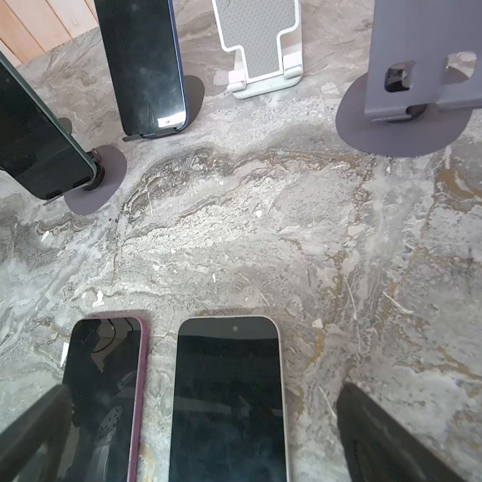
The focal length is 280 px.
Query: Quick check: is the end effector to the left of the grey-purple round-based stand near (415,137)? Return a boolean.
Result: True
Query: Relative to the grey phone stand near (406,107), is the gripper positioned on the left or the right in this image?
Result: Left.
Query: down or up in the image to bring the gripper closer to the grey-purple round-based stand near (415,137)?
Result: Up.
